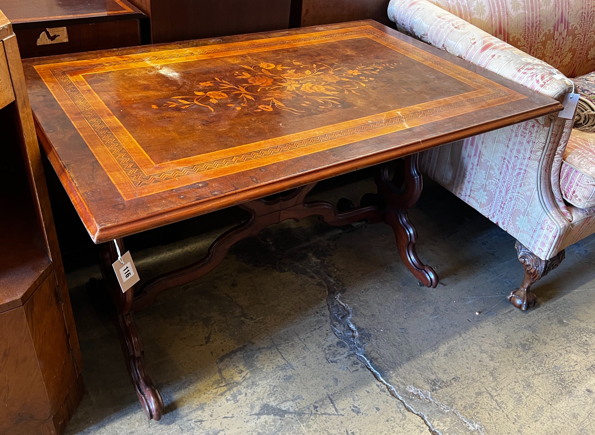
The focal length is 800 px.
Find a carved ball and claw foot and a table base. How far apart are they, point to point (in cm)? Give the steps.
Carved ball and claw foot: at (531, 275), depth ~ 254.1 cm
Table base: at (259, 221), depth ~ 235.5 cm
Offset across the image ~ 87.2 cm
Depth offset = 254.1 - 235.5 = 18.6 cm
Straight-line distance = sqrt(offset across the image**2 + depth offset**2) = sqrt(87.2**2 + 18.6**2) = 89.2 cm
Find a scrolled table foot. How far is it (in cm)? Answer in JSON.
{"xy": [130, 335], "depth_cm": 214.8}
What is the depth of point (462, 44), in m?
2.471
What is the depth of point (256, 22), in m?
2.499
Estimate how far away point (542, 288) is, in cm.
269.6
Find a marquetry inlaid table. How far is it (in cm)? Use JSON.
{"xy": [253, 137], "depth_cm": 192.5}
